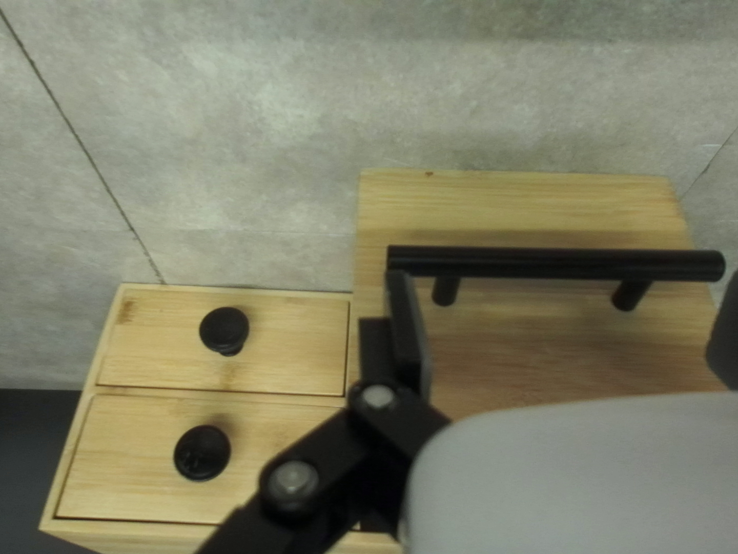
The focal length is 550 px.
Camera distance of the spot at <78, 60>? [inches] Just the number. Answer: 9.2
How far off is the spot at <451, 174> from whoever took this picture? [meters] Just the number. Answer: 0.281
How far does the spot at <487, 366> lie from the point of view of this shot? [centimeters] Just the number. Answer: 22.2
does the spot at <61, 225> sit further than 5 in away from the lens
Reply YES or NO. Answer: YES.
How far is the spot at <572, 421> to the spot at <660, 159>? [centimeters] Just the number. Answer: 23.4
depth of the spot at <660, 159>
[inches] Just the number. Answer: 10.6
